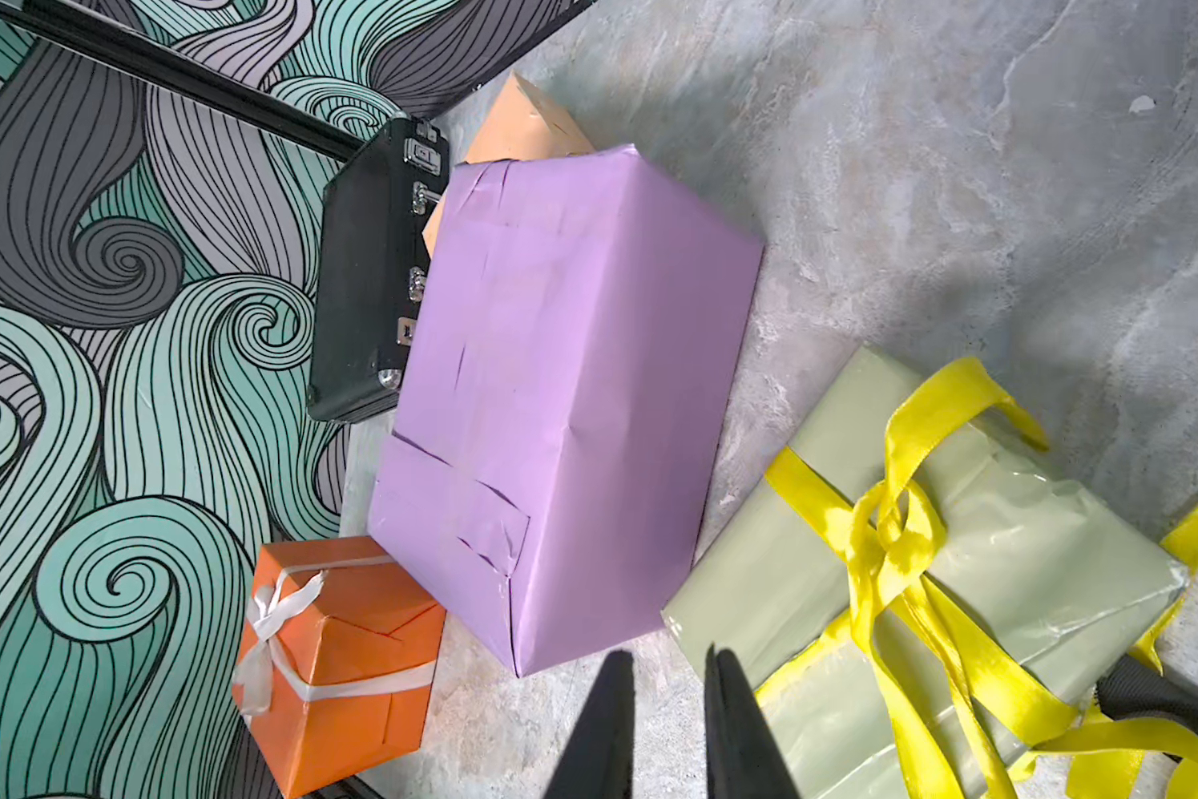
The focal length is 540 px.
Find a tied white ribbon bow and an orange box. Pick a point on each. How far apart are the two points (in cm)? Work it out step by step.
Tied white ribbon bow: pixel (270, 608), depth ≈ 48.1 cm
Orange box: pixel (366, 631), depth ≈ 45.5 cm
Gap in the image plane ≈ 10.0 cm
Depth gap = 48.1 - 45.5 = 2.6 cm
Distance = sqrt(gap in the image plane^2 + depth gap^2) = sqrt(10.0^2 + 2.6^2) = 10.3 cm
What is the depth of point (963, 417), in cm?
20.1
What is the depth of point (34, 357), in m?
0.545
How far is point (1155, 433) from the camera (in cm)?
22.2
